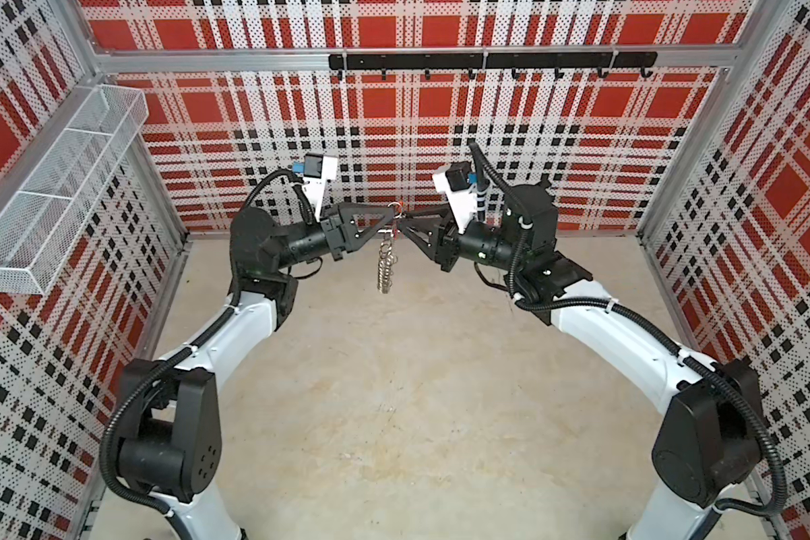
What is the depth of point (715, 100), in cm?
97.4
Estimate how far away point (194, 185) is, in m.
1.184
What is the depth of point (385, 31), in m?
0.901
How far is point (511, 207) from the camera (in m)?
0.618
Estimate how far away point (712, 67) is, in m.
0.955
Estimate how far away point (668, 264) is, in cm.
119.9
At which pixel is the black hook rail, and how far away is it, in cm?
(428, 61), 91.0 cm
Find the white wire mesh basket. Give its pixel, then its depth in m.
(115, 113), 0.937 m
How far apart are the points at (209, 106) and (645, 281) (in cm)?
104.5
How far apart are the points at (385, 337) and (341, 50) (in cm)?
56.9
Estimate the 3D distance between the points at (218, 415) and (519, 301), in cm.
37.9
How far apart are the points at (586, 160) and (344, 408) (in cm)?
77.9
